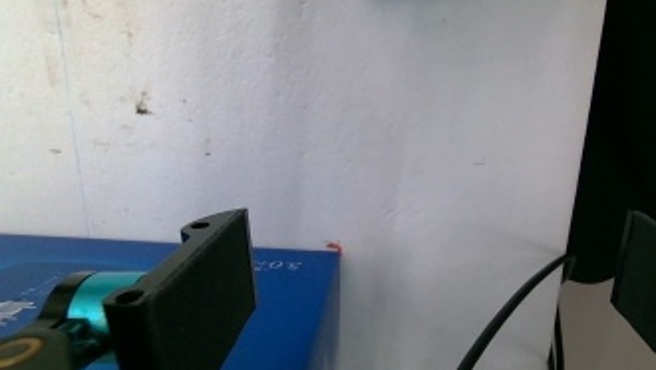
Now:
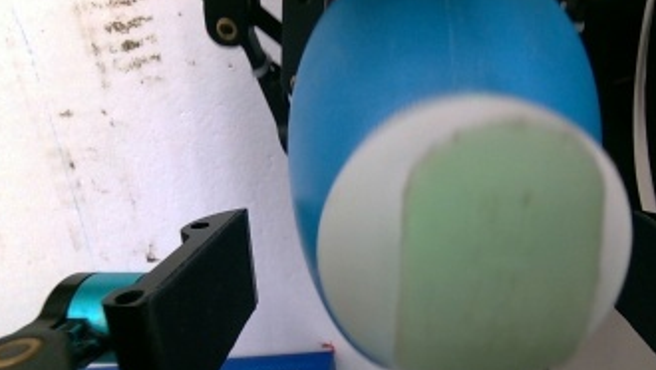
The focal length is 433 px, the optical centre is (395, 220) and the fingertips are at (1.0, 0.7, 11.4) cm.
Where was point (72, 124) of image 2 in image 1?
out of view
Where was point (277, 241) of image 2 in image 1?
[296, 106]
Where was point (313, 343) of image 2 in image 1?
[318, 240]
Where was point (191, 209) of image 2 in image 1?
[199, 55]
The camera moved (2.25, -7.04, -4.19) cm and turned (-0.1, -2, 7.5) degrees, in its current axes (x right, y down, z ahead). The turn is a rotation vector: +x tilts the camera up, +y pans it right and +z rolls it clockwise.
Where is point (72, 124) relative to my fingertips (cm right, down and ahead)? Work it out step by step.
In image 1: out of view, so can't triangulate
Depth ≈ 26.7 cm
Right of the camera ≈ -20.2 cm
Down from the camera ≈ -6.0 cm
Offset = (right, down, depth) − fingertips = (-20.2, -6.0, 26.7) − (1.0, 0.7, 11.4) = (-21.2, -6.7, 15.3) cm
Between the fingers? no
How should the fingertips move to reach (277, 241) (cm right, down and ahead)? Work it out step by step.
In image 1: (296, 106)
Lens distortion: small
Corrected for the turn = (296, 106) rotated by (0.1, 2, -7.5) degrees = (298, 119)
Disparity in y = 119 − 241 = -122 px
Pixels from centre = 119 − 220 = -101 px
Depth = (focal length × move down − pixels from centre × move ahead) / disparity = (433 × (-7.04) − (-101) × (-4.19)) / (-122) = (-3048.32 − 423.19) / (-122) = -3471.51 / (-122) = 28.5 cm
Right of the camera = (x − centre x) × depth / focal length = (277 − 395) × 28.5 / 433 = -7.8 cm
Down from the camera = (y − centre y) × depth / focal length = (241 − 220) × 28.5 / 433 = 1.4 cm
Offset = (right, down, depth) − fingertips = (-7.8, 1.4, 28.5) − (1.0, 0.7, 11.4) = (-8.8, 0.7, 17.1) cm
Between the fingers? no
